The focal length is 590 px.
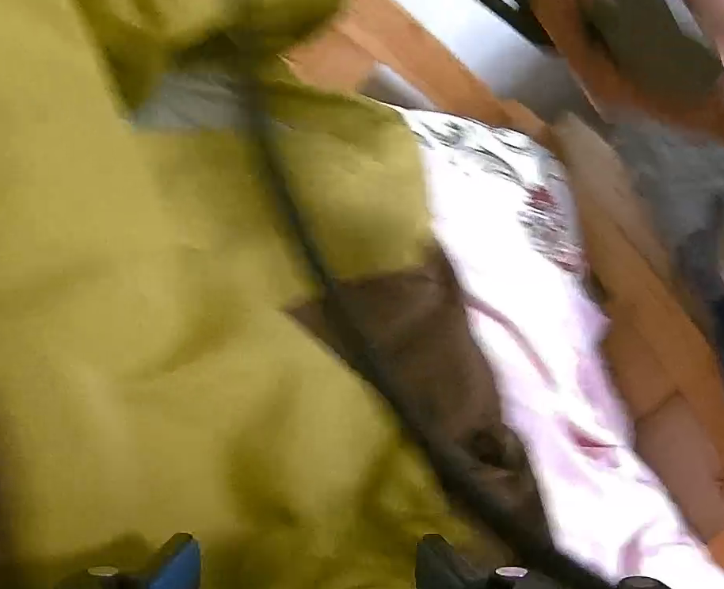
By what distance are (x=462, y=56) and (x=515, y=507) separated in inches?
19.49

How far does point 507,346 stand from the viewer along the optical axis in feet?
1.283

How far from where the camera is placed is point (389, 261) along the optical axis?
33.0 cm

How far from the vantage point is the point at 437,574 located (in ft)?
0.363

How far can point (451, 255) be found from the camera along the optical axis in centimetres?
39.4

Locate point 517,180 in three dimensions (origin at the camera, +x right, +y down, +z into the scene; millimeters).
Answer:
(134, -101, 497)

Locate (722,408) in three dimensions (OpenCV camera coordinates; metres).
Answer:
(0.334, 0.088, 0.469)

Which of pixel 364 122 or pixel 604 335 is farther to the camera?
pixel 604 335

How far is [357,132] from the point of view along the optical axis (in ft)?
1.286

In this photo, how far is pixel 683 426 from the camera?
0.507 meters

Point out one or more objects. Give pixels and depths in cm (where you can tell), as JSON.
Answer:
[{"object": "bed", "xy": [556, 365], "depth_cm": 41.8}, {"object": "garment", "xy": [112, 270]}]

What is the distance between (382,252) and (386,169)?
85 millimetres

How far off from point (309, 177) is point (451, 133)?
0.217m

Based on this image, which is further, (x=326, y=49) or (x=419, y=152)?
(x=326, y=49)

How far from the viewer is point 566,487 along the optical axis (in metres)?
0.351

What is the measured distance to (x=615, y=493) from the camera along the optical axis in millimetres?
366

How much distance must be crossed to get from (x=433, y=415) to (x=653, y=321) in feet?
1.148

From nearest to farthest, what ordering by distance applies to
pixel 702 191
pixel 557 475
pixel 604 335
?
pixel 557 475 → pixel 702 191 → pixel 604 335
